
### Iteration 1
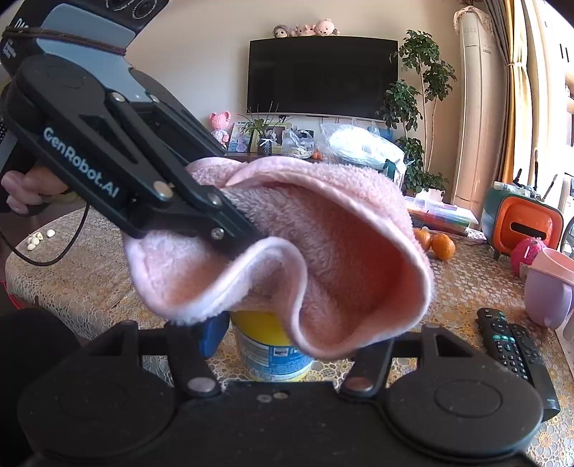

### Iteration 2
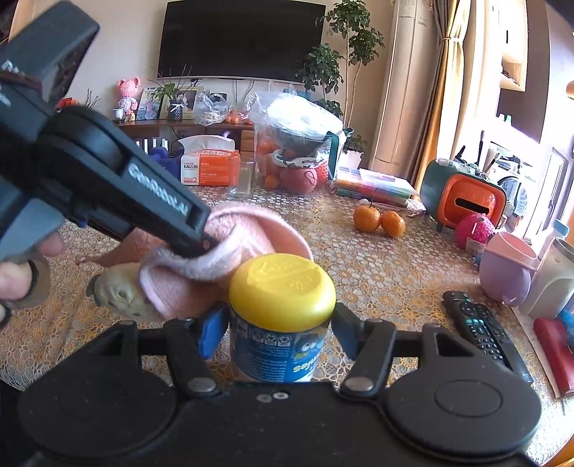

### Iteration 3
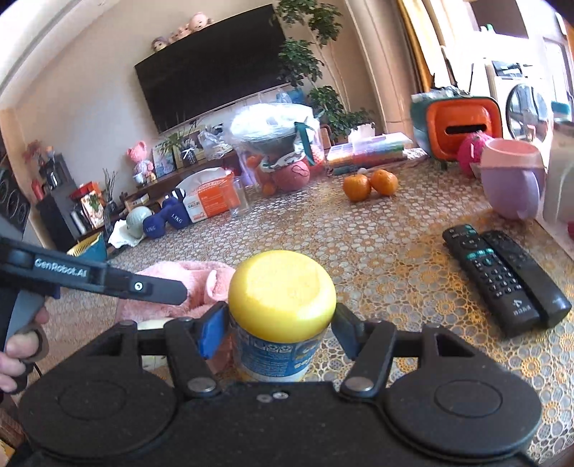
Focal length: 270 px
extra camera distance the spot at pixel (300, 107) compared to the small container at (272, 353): 45.0 cm
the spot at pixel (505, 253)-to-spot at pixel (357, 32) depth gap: 105.3 cm
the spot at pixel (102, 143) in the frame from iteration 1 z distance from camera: 6.1 cm
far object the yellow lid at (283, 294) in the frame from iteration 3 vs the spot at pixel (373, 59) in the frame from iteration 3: The spot at pixel (373, 59) in the frame from iteration 3
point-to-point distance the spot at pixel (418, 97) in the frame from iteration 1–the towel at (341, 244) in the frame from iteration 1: 193.6 cm
